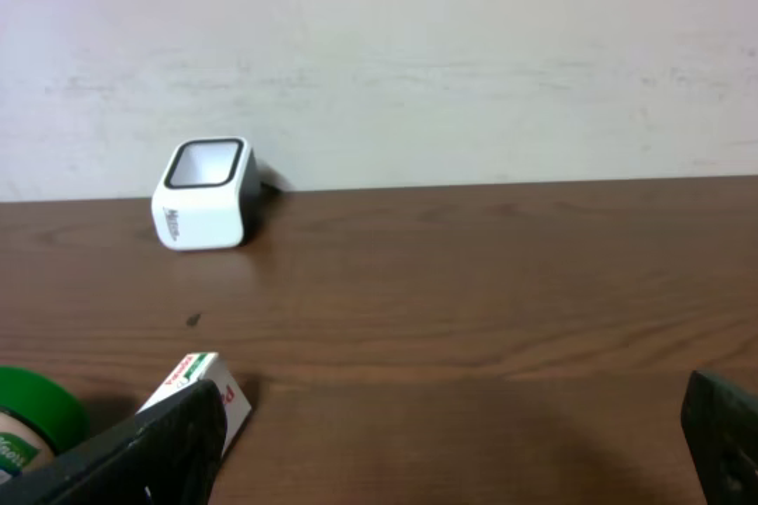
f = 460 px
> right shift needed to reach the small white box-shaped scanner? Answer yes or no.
No
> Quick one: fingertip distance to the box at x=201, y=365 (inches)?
8.8
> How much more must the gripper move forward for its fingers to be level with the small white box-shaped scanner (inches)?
14.6
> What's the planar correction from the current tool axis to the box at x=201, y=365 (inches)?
5.6 to the left, then 3.9 down
